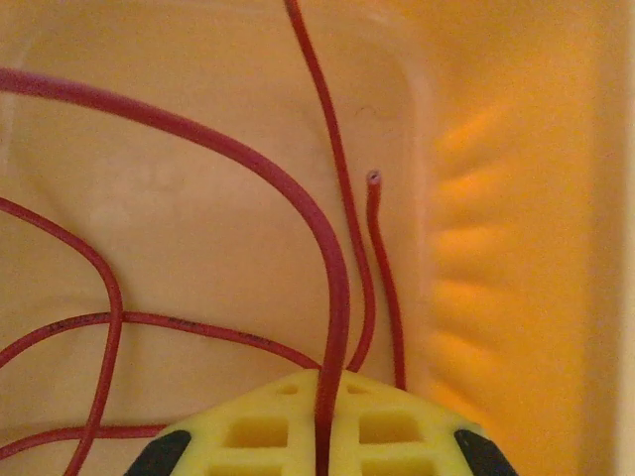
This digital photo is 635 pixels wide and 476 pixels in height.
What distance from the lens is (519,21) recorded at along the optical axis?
8.7cm

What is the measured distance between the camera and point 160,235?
118mm

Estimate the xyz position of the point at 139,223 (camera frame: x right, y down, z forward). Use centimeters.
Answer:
(-5.4, -0.6, 11.8)

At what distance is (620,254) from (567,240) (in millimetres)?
11

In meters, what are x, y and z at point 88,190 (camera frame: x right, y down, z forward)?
(-0.069, -0.015, 0.117)

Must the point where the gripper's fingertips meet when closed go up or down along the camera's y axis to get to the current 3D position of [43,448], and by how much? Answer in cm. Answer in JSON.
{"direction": "down", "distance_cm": 2.5}

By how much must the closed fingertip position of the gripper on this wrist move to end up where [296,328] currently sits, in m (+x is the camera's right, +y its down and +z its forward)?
(-0.007, -0.009, 0.027)

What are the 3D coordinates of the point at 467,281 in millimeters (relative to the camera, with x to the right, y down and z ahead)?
(42, 11, 109)

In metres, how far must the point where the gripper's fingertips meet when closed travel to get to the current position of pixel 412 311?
0.04

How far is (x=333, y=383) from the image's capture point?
6.7 cm

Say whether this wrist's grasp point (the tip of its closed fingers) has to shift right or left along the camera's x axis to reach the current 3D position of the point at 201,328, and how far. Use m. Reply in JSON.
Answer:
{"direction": "left", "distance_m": 0.035}

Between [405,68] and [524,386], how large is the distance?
0.10 m

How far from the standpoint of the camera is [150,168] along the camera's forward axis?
0.12 m

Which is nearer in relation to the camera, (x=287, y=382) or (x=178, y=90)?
(x=287, y=382)

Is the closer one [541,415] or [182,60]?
[541,415]

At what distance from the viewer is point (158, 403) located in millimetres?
116

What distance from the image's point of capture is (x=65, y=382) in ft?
0.37

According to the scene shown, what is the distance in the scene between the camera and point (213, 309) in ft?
0.39

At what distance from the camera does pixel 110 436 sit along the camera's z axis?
11.3 cm

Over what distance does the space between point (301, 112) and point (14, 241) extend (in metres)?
0.09

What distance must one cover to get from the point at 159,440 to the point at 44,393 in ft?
0.25

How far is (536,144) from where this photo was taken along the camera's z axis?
3.28 inches

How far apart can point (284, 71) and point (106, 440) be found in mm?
124

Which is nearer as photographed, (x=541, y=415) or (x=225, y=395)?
(x=541, y=415)
